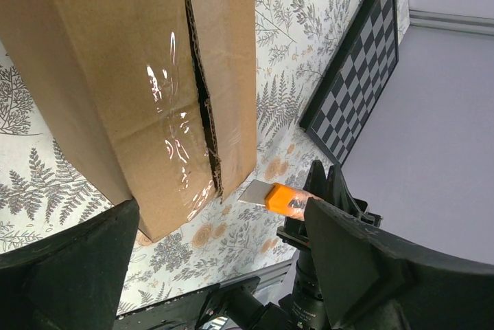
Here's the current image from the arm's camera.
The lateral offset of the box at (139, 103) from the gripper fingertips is 3 cm left.
